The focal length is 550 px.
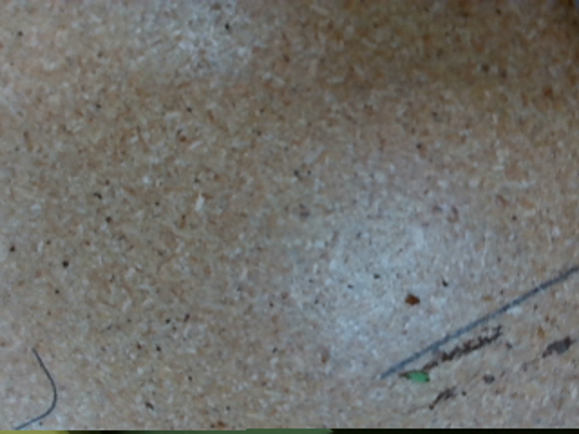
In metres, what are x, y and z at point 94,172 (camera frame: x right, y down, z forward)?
(-0.043, -0.009, 0.118)

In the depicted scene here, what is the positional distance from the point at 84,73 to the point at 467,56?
0.255 ft

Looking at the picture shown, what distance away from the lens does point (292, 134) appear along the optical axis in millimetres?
113

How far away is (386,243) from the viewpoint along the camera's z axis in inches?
4.42

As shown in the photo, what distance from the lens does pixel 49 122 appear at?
0.387 feet

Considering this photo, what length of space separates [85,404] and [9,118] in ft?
0.211

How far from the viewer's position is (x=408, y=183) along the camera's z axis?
11.1cm

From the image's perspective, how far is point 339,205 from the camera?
11.3 centimetres

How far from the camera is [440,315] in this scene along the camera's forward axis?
0.112 m

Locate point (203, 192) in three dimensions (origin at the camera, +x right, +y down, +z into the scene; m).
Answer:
(-0.020, -0.005, 0.116)

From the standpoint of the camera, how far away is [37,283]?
0.122m

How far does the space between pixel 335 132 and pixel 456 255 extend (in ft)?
0.113

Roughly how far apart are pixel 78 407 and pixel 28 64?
0.075 metres

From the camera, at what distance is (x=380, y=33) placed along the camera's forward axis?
10.9 cm

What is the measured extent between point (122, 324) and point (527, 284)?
3.33 inches

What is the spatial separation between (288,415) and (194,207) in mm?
48

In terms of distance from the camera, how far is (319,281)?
0.376ft

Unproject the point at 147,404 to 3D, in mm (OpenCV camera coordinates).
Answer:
(-33, 41, 121)
